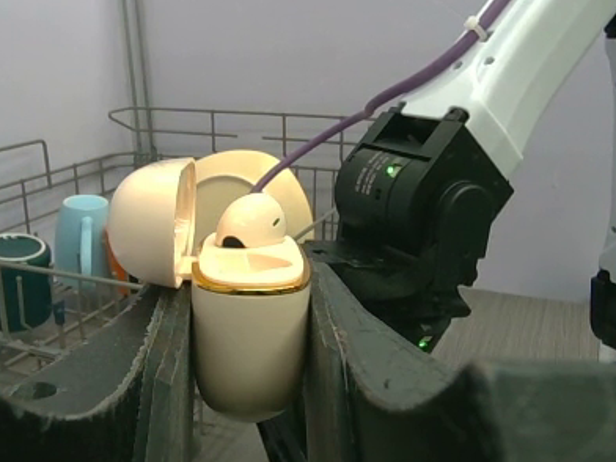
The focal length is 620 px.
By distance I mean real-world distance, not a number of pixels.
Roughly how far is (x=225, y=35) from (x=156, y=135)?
0.22 m

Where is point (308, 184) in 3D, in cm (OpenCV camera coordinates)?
(0.0, -7.0, 93.0)

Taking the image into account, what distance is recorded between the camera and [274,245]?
0.440 feet

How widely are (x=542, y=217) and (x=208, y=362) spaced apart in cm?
76.5

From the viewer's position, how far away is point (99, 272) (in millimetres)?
748

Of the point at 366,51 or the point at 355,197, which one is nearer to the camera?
the point at 355,197

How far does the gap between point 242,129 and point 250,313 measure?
0.86m

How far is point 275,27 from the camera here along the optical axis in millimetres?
887

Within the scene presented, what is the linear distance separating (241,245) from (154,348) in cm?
4.5

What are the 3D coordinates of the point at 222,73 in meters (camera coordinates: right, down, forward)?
(-0.134, -0.246, 0.944)

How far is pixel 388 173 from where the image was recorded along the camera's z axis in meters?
0.31

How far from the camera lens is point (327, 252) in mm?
317

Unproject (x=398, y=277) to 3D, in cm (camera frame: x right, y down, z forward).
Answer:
(4.3, 2.2, 30.4)

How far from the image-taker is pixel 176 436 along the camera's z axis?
98 mm

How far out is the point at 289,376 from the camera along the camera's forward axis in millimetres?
125

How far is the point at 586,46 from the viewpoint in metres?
0.35

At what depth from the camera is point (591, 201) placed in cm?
78.7

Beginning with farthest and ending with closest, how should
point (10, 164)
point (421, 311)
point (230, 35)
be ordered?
point (230, 35), point (10, 164), point (421, 311)

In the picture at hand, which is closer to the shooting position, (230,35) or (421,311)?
(421,311)

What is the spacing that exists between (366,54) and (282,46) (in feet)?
0.43

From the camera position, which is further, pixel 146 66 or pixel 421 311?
pixel 146 66

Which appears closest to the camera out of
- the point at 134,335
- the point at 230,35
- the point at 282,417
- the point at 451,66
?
the point at 134,335

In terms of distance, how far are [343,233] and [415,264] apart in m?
0.05
